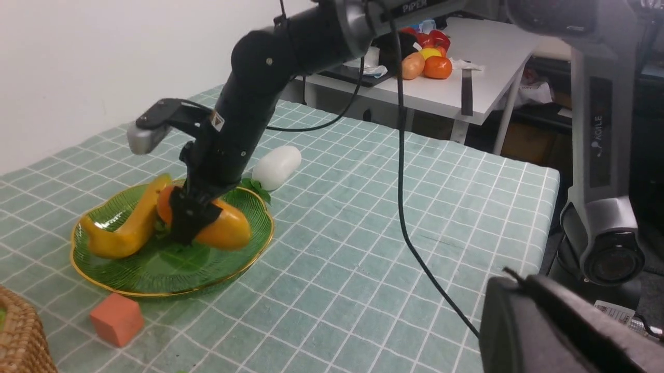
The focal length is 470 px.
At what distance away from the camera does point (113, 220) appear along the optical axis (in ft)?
2.082

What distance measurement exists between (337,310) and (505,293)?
1.596 ft

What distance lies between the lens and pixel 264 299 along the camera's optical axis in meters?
0.579

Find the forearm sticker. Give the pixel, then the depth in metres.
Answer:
[217, 120], 0.482 metres

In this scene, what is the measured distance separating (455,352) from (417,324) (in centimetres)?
5.3

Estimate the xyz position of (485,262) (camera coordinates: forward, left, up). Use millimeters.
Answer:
(663, -212, -99)

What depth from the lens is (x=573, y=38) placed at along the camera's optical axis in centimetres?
41.1

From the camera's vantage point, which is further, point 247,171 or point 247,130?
point 247,171

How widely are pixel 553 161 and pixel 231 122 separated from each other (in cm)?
215.8

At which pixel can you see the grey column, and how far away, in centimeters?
[599,171], 47.2 centimeters

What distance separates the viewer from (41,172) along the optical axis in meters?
0.776

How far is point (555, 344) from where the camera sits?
8.7 cm

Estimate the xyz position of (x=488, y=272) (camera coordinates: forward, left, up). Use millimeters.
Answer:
(646, -211, -111)

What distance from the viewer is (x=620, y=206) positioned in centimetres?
47.4

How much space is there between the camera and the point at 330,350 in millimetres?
523

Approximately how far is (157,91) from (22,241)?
0.436m

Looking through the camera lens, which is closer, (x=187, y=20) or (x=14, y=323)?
(x=14, y=323)

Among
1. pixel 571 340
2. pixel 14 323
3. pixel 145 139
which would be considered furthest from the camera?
pixel 145 139

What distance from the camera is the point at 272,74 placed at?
1.442 ft
